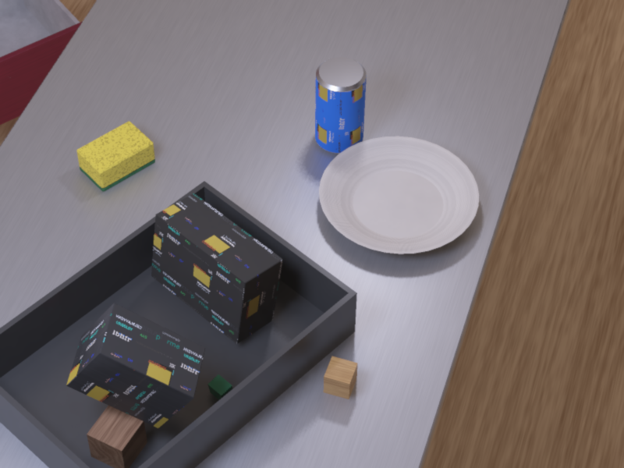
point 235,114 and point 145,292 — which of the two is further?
point 235,114

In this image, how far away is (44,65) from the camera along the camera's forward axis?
8.407 feet

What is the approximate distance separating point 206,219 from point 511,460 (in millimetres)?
872

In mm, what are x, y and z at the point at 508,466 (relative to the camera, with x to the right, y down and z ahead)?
(323, 380, 2324)

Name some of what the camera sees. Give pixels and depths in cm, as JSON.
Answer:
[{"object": "cube", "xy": [116, 438], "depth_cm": 156.1}, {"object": "sponge", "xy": [116, 156], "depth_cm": 186.0}]

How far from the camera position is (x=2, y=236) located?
5.963 ft

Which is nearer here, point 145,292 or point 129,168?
point 145,292

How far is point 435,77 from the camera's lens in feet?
6.63

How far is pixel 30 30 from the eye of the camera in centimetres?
275.9

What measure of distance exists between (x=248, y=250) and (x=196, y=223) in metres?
0.07

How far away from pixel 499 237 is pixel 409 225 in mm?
852

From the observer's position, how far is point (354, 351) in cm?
170.2

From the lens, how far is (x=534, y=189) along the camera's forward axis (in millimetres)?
2733

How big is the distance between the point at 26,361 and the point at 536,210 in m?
1.28

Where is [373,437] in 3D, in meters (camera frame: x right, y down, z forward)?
(0.070, 0.233, 1.622)

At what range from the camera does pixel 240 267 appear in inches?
64.66

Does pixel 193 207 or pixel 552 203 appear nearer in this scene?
pixel 193 207

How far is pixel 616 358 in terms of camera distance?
247.0cm
